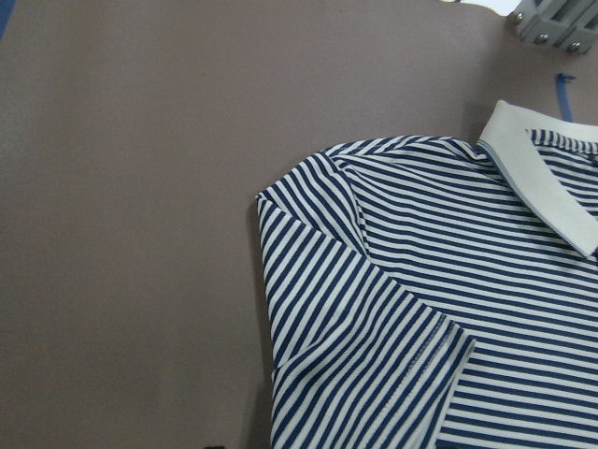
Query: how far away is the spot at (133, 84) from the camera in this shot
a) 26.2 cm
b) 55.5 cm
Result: a
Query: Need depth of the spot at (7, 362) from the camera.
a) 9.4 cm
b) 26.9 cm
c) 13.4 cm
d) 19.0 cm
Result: d
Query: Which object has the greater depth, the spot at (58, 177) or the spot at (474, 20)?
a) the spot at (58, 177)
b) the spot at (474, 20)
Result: b
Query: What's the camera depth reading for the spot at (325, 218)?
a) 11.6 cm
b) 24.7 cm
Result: b
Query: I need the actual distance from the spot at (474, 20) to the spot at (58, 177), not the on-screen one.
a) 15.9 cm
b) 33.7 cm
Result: b
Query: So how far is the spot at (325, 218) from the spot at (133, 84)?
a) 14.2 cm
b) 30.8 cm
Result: a
